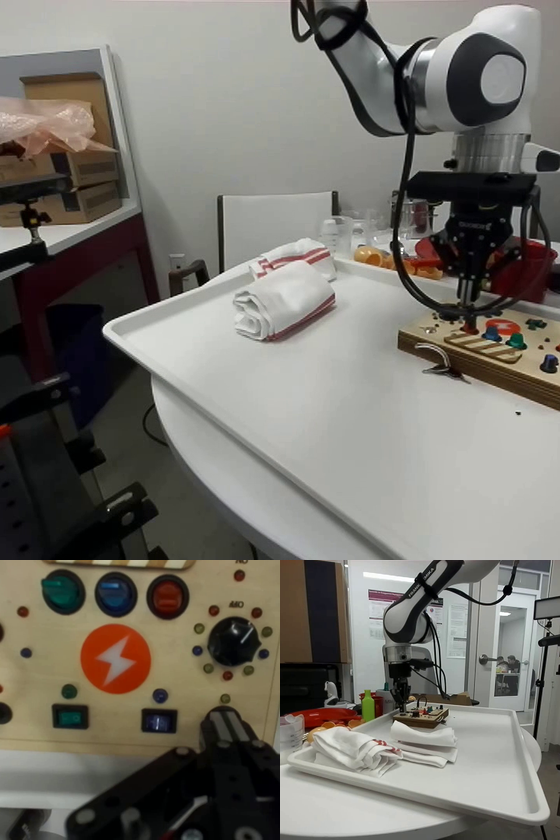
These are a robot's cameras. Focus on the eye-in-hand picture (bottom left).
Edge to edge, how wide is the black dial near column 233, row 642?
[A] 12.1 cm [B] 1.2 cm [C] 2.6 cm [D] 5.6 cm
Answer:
C
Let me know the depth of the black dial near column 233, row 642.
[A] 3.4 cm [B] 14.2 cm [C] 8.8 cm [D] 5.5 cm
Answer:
B
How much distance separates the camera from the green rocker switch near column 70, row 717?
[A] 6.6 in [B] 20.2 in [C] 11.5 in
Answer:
A
